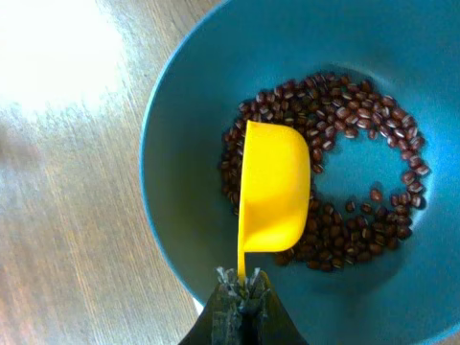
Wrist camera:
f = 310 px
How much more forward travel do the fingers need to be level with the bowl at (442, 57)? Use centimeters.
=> Estimated 9.3 cm.
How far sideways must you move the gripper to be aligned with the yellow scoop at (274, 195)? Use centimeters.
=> About 1.1 cm right.
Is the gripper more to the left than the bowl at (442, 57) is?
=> Yes.
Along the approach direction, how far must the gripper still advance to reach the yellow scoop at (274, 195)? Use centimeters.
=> 4.6 cm ahead.
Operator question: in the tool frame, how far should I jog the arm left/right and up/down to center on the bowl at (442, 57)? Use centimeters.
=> It's 9.6 cm right and 5.9 cm up.
